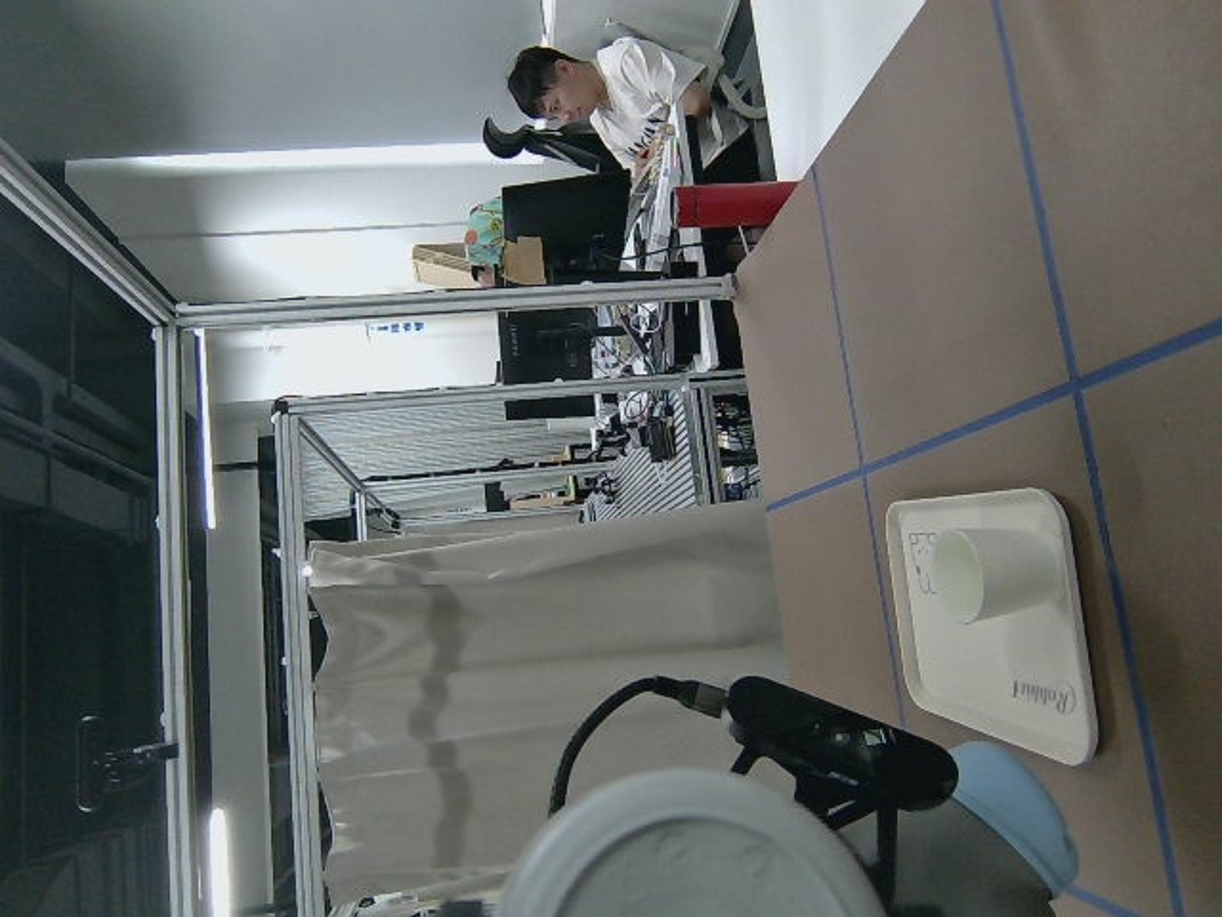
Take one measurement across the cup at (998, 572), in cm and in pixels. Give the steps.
Real span ≈ 7.0 cm
Opposite edges: (998, 530), (998, 616)
Apparent span = 616 - 530 = 86 px
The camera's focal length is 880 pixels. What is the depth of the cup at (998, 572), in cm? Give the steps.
Depth = focal length × real span / apparent span = 880 × 7.0 / 86 = 71.6 cm
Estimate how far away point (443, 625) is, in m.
1.945
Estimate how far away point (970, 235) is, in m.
0.796
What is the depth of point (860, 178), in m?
1.004
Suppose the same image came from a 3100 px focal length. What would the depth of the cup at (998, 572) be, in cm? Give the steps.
Depth = focal length × real span / apparent span = 3100 × 7.0 / 86 = 252.3 cm
